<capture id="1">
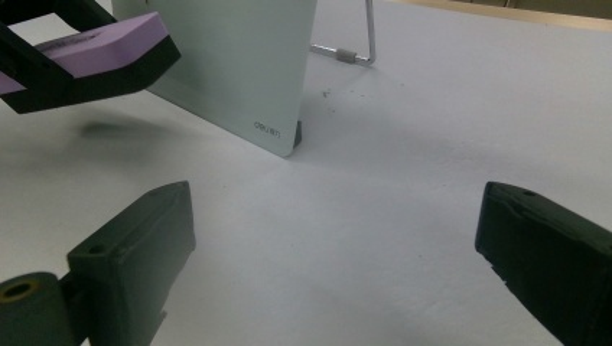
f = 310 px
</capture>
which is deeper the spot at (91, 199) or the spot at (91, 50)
spot at (91, 199)
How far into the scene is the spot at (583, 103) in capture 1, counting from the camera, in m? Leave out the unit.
0.229
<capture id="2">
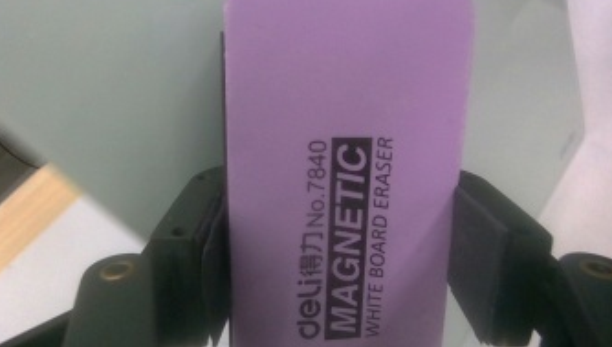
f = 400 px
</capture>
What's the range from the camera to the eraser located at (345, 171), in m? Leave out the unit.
0.078
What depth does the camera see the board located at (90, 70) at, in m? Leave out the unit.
0.085
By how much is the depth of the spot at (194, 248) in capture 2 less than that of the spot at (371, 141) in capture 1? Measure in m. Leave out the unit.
0.141
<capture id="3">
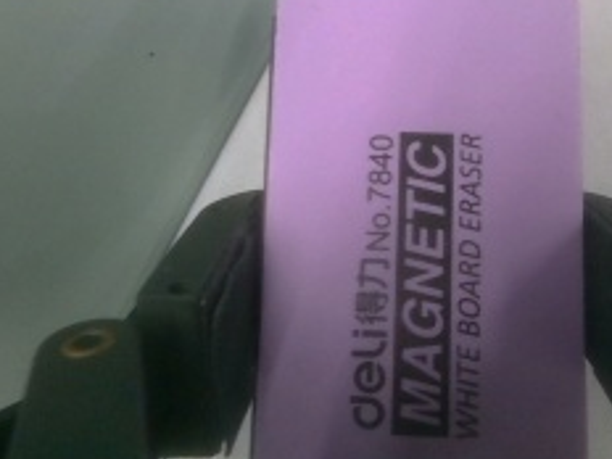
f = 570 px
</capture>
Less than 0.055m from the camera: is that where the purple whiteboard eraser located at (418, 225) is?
no
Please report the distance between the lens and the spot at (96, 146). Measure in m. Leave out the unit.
0.098
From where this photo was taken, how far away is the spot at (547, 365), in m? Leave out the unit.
0.076
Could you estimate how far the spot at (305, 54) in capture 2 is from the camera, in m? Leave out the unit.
0.075
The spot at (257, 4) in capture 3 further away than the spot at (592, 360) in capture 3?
yes
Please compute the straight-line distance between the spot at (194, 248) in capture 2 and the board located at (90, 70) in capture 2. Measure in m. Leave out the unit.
0.049
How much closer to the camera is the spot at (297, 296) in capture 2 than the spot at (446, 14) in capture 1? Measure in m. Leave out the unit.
0.286
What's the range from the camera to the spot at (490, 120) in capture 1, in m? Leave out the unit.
0.218
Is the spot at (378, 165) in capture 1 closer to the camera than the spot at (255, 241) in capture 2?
no
